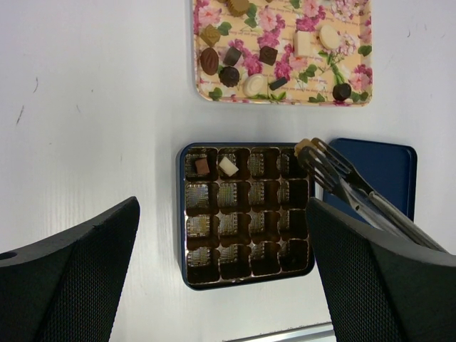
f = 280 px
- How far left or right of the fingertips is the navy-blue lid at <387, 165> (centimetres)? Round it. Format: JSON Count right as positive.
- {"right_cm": 28}
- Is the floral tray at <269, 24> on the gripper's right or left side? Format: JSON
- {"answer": "right"}
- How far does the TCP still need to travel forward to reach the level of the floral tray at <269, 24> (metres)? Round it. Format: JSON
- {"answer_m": 0.36}
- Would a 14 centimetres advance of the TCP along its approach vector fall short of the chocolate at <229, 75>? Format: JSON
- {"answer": true}
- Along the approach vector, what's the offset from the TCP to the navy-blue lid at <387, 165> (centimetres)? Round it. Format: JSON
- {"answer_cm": 24}
